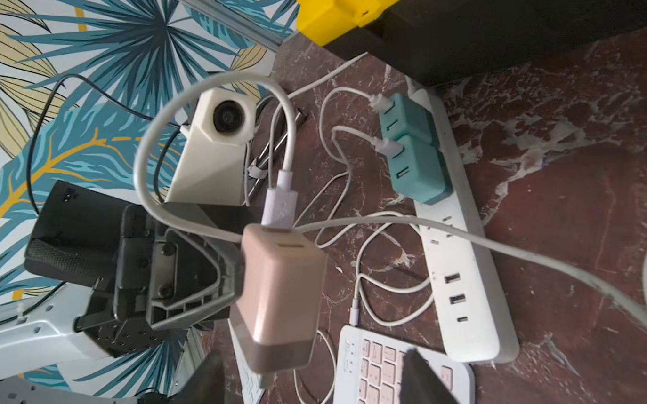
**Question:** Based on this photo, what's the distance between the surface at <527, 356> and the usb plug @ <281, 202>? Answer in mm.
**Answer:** 190 millimetres or so.

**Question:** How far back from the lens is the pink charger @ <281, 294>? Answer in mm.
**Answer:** 124 millimetres or so.

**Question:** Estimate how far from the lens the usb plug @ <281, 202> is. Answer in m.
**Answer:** Roughly 0.155 metres.

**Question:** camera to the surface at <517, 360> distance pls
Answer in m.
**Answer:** It's about 0.222 metres away.

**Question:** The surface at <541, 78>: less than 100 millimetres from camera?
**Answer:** No.

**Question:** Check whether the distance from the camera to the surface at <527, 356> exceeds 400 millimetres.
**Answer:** No.

